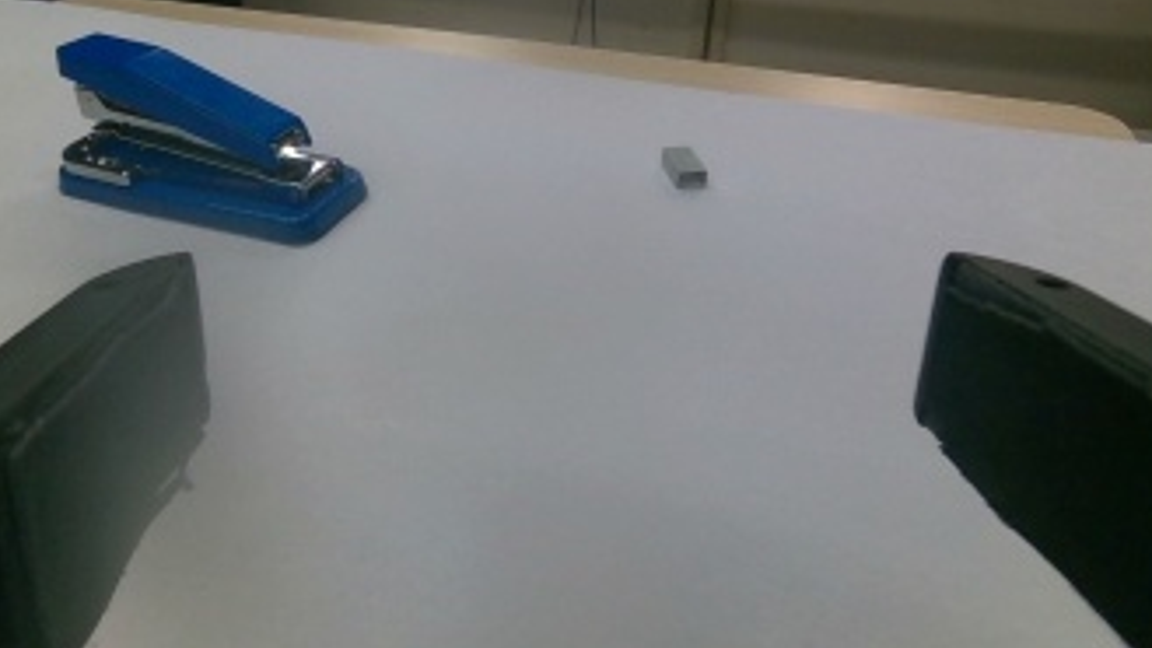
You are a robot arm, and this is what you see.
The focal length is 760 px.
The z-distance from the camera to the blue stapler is 310 mm.
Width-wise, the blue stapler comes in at 58 mm.
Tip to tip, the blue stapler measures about 122 mm.
